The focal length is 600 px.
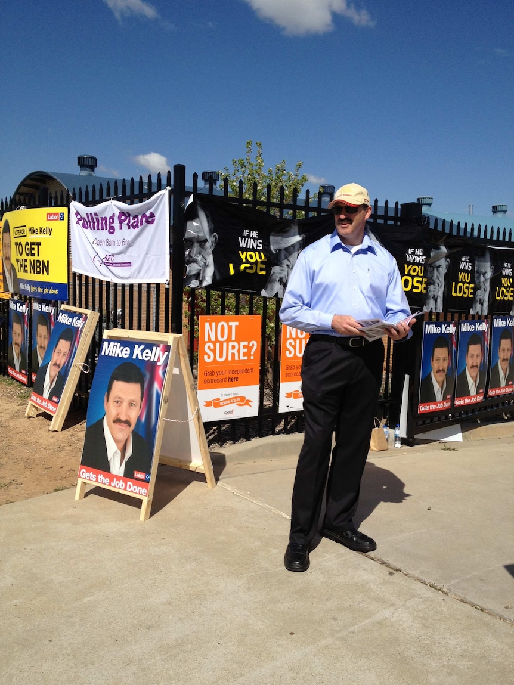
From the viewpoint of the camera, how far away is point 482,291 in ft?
23.8

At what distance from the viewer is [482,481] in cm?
527

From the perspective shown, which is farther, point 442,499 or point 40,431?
point 40,431

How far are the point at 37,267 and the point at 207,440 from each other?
3.52 metres

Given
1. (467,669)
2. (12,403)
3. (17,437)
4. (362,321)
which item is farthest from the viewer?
(12,403)

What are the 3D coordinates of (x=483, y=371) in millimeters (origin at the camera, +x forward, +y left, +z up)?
(7301, -2751, -354)

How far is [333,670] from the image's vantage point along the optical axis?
2502 millimetres

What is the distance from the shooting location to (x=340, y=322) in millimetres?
3324

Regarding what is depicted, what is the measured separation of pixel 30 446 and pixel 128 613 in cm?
340

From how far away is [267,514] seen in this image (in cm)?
421

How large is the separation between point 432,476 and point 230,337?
2.19m

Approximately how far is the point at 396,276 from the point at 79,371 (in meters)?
3.79

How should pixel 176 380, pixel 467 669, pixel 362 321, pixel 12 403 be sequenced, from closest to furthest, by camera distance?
pixel 467 669 < pixel 362 321 < pixel 176 380 < pixel 12 403

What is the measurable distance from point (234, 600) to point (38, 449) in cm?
341

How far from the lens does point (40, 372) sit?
6.77 meters

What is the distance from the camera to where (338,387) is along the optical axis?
11.5 feet

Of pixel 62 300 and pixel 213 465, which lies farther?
pixel 62 300

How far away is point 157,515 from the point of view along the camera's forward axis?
412 cm

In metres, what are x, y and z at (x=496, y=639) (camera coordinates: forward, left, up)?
(2.78, -1.11, -1.37)

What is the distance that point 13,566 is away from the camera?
3318mm

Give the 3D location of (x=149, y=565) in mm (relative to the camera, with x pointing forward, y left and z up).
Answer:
(3381, 604, -1252)

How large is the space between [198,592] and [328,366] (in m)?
1.40

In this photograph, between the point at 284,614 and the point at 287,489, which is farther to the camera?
the point at 287,489
